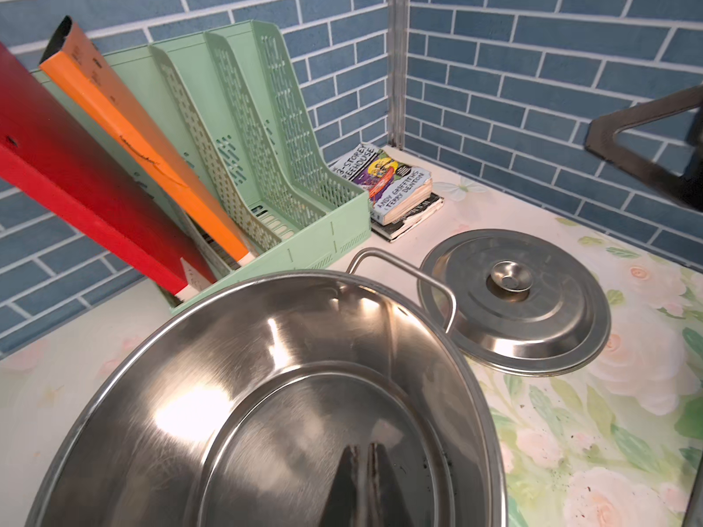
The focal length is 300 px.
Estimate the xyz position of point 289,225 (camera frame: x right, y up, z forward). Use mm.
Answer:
(-119, 65, 586)

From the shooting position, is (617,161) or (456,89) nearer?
(617,161)

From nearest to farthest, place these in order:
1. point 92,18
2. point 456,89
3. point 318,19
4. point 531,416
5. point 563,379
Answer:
point 531,416, point 563,379, point 92,18, point 318,19, point 456,89

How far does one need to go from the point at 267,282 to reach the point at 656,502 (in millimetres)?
419

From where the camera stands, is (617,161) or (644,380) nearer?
(617,161)

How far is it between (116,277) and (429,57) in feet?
2.399

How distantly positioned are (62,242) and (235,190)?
261mm

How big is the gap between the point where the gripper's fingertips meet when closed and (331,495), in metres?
0.025

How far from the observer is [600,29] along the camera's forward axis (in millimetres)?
441

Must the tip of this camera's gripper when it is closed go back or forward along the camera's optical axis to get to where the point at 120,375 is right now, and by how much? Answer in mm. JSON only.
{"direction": "forward", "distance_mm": 123}

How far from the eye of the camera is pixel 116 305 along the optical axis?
491mm

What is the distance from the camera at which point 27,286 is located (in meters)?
0.457

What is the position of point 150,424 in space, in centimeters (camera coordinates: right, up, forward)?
(-16.0, -12.0, 23.5)

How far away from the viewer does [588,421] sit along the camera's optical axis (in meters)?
0.310

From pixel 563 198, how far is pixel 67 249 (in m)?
0.875

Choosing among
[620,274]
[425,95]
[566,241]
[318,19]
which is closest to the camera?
[620,274]

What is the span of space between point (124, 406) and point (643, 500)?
0.467 m

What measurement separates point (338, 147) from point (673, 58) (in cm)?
57.3

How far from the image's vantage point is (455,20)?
58.1 centimetres

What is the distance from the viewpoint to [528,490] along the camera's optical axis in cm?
27.3

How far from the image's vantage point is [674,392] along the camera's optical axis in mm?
321

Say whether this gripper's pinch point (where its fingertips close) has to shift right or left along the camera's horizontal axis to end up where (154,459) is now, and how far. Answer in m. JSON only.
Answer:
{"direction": "left", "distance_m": 0.163}

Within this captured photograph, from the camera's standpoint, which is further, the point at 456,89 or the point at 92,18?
the point at 456,89

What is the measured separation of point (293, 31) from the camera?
553 millimetres

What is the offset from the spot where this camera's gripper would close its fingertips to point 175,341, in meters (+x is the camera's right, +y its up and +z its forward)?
(-0.146, -0.004, 0.151)

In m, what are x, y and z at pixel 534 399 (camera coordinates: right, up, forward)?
(0.218, -0.152, 0.331)

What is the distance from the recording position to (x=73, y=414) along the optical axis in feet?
1.235
